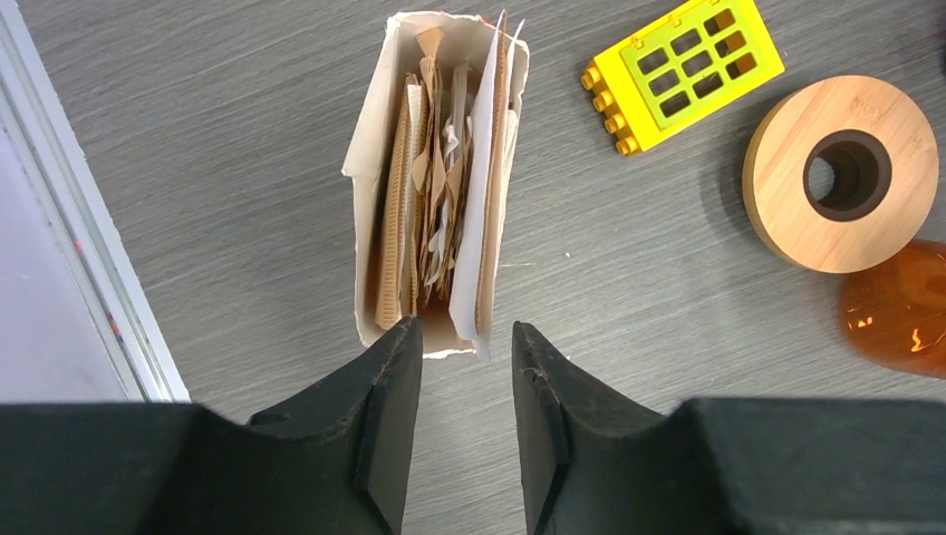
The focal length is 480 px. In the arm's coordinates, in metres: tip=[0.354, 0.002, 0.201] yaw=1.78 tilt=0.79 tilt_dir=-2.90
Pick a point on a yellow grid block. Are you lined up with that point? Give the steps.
Yellow grid block: pixel (701, 56)
Spot straight below the gripper: (469, 305)
Error right in the image ~ 0.134 m
Error up in the image ~ 0.134 m
Image right, in the arm's axes = (cos(yaw), sin(yaw)) = (cos(1.78), sin(1.78)) = (-0.208, 0.978)
Image up, in the arm's axes = (-sin(yaw), cos(yaw)) = (-0.978, -0.208)
Move = error right * image right + error up * image up = 0.134 * (-0.208, 0.978) + 0.134 * (-0.978, -0.208) = (-0.159, 0.103) m
Target = tip + move = (0.354, 0.002) + (-0.159, 0.103) = (0.195, 0.105) m
Distance to move = sqrt((-0.159)**2 + 0.103**2) = 0.189 m
Lined up (within 0.02 m)? 0.189 >= 0.02, so no
